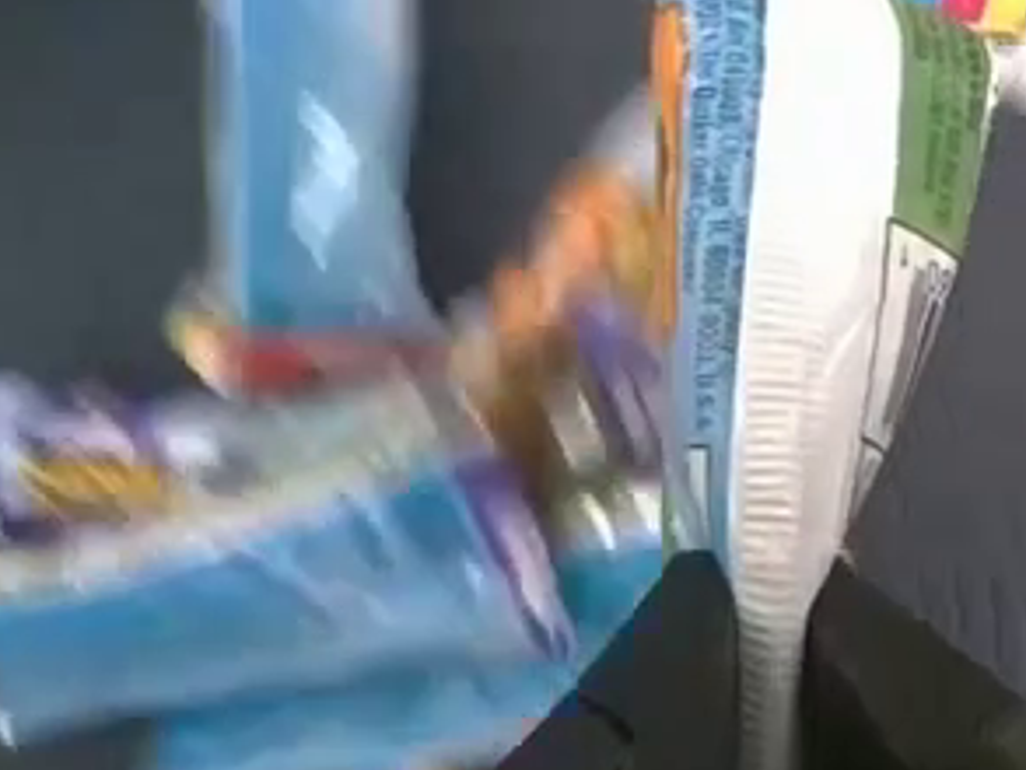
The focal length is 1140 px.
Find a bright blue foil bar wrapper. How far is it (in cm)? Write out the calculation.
Location: (358, 572)
Edges: (236, 501), (267, 691)
Span in the image = √((267 - 236)² + (691 - 501)²) = 193 px
Actual span ≈ 3.0 cm
Distance from the camera = focal length × actual span / span in the image = 1140 × 3.0 / 193 = 17.7 cm
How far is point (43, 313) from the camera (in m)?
0.226
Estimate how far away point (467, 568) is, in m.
0.159
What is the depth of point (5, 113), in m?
0.229
